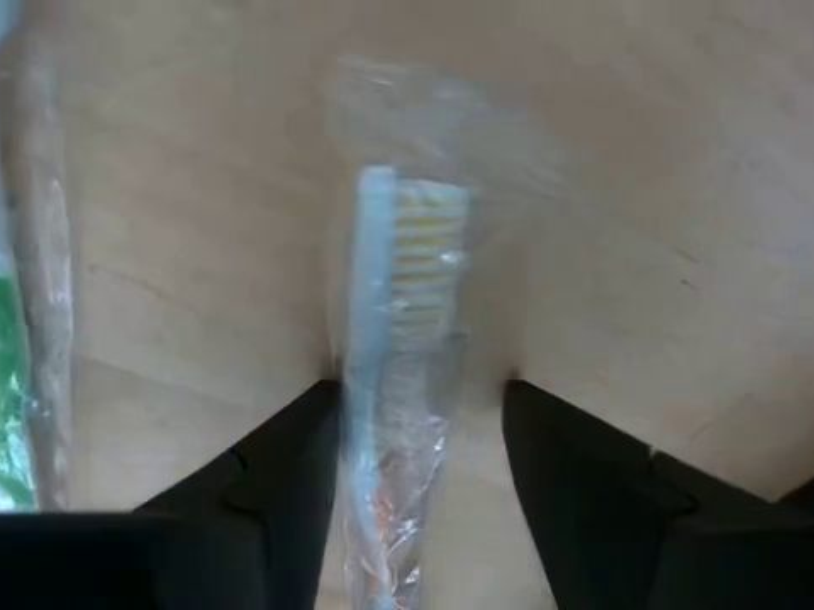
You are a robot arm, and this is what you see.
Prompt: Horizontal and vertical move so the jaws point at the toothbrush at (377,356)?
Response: left: 0.9 centimeters; up: 1.1 centimeters

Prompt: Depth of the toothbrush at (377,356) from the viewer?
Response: approximately 10.3 centimeters

